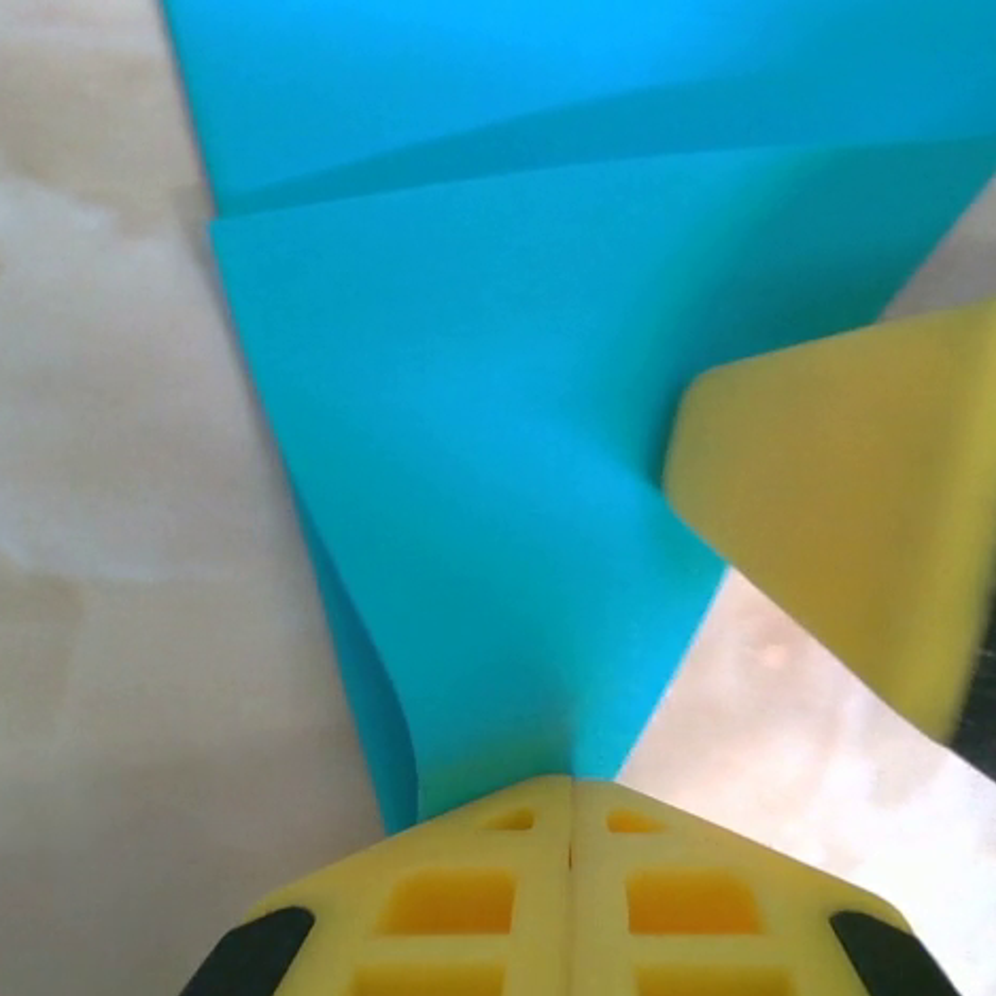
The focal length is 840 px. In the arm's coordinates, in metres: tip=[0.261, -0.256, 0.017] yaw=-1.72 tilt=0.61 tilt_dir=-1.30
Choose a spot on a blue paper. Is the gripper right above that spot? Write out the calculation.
Blue paper: at (534, 213)
Where the gripper would land: (552, 803)
Error right in the image: about -0.003 m
Error up in the image: about 0.065 m
Image right, in the arm's axes = (cos(yaw), sin(yaw)) = (cos(-1.72), sin(-1.72)) = (-0.149, -0.989)
Image up, in the arm's axes = (-sin(yaw), cos(yaw)) = (0.989, -0.149)
Move = error right * image right + error up * image up = -0.003 * (-0.149, -0.989) + 0.065 * (0.989, -0.149) = (0.065, -0.007) m
Target = tip + move = (0.261, -0.256) + (0.065, -0.007) = (0.326, -0.263) m
Length of the move = sqrt(0.065^2 + (-0.007)^2) = 0.065 m
Lined up (within 0.02 m)? 0.065 >= 0.02, so no
